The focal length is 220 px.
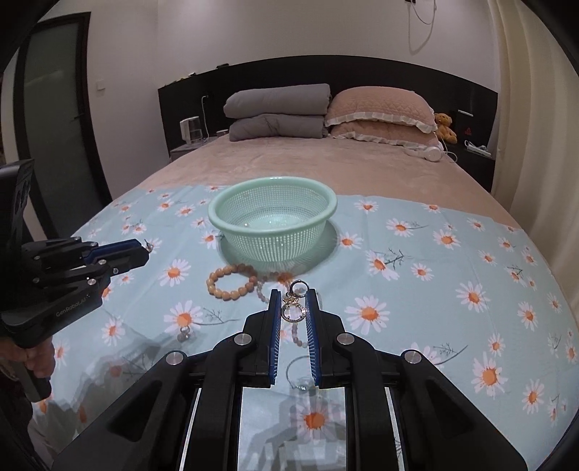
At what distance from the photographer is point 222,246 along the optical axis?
380mm

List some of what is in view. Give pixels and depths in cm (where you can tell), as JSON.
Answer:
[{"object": "ring-shaped crystal earring", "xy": [293, 312]}, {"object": "mint green basket", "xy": [272, 217], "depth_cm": 45.4}, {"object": "orange bead bracelet", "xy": [232, 283]}]

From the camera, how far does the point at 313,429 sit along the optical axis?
0.156 metres

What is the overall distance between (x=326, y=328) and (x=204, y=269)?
0.297 meters

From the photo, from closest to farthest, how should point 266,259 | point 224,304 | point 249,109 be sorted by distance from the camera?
point 224,304 → point 266,259 → point 249,109

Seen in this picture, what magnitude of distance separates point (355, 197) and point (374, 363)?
0.499 metres

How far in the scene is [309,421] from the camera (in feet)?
0.537

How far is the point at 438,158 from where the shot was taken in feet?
2.681

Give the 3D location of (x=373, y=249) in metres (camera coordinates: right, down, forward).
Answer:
(0.143, 0.014, 0.360)

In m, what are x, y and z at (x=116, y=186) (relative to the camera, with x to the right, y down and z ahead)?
(-1.510, -0.482, 1.478)

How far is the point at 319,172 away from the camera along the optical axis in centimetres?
68.3

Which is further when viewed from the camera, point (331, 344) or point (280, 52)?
point (280, 52)

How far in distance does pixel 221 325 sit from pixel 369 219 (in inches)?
13.53

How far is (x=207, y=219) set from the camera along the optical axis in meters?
0.462

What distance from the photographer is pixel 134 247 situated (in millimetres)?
164

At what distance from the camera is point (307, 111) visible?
112.0 cm

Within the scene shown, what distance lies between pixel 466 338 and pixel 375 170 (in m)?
0.622

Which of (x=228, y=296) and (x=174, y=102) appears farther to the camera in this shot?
(x=174, y=102)
